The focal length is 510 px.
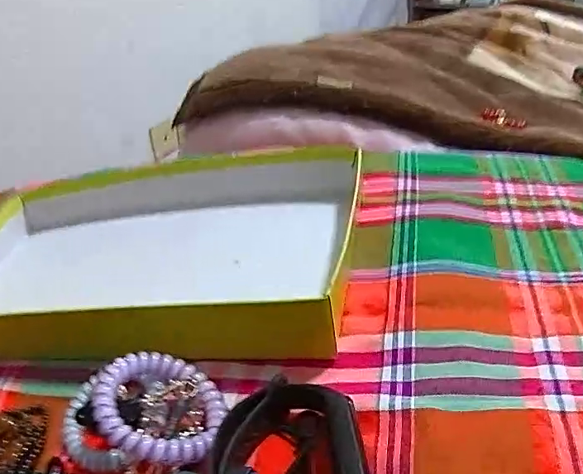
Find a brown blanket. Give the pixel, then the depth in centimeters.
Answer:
[508, 69], 66.9 centimeters

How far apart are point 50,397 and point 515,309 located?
0.753 ft

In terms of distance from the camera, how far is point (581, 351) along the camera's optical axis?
0.188 m

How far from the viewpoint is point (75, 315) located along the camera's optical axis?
22.3 cm

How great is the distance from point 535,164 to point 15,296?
383mm

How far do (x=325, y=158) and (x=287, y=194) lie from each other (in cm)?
3.5

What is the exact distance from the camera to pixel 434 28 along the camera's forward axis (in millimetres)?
769

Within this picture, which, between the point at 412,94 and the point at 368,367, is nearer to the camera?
the point at 368,367

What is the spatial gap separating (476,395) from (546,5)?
1.716 metres

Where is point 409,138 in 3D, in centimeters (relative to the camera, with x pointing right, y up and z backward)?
(11.3, 10.0, -49.3)

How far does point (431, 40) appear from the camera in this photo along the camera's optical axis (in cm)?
68.6

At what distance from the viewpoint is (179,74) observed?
1.333 meters

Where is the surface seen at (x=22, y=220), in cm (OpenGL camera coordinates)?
(-22.7, 2.5, -38.6)

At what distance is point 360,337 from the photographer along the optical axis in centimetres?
21.9

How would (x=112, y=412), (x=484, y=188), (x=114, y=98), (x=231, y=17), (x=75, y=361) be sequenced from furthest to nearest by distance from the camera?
1. (x=231, y=17)
2. (x=114, y=98)
3. (x=484, y=188)
4. (x=75, y=361)
5. (x=112, y=412)

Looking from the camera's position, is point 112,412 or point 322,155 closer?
point 112,412

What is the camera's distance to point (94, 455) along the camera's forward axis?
7.03 inches

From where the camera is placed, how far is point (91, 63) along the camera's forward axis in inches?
43.27
